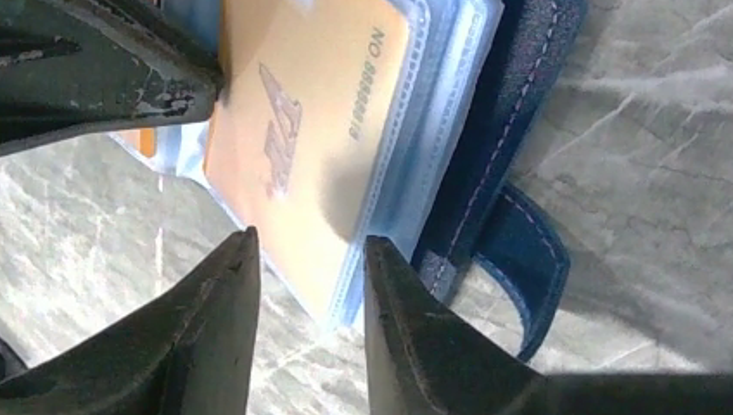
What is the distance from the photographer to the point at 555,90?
0.125 meters

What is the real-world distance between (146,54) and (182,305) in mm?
70

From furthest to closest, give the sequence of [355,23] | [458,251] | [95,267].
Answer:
[95,267] > [458,251] > [355,23]

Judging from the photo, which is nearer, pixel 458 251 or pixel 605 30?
pixel 605 30

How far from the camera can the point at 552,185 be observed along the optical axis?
0.135m

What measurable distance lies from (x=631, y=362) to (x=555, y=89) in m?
0.055

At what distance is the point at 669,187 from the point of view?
121 mm

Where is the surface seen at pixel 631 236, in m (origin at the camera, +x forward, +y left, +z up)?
(0.130, -0.045, -0.005)

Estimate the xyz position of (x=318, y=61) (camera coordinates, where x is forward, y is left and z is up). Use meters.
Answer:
(0.139, 0.009, 0.027)

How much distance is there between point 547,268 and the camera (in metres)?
0.140

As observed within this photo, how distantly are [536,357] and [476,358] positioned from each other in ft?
0.256

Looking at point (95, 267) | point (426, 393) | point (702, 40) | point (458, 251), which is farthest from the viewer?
point (95, 267)

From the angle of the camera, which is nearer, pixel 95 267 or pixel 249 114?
pixel 249 114

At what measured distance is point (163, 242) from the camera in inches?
9.61

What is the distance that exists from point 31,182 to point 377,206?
7.85 inches

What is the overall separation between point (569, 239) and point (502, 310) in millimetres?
27

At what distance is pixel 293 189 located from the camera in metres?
0.165

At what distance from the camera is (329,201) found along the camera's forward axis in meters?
0.155

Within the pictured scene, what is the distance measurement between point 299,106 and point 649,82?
0.067m

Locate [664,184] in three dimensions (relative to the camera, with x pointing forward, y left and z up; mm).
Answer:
(121, -47, 4)

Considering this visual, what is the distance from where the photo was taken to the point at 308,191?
0.525 feet

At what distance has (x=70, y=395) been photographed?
7.1 centimetres

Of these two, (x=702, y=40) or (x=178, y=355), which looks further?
(x=702, y=40)
